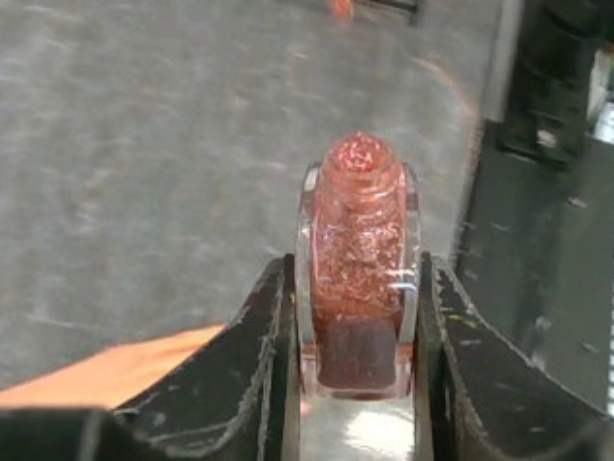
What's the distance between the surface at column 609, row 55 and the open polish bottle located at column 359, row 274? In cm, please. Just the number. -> 55.3
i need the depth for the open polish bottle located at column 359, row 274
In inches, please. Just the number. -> 4.9
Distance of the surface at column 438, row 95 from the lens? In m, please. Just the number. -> 0.588
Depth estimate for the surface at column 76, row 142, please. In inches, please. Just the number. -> 21.7
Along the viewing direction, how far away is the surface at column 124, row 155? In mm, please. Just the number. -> 547
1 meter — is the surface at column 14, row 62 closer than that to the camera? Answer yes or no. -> Yes.
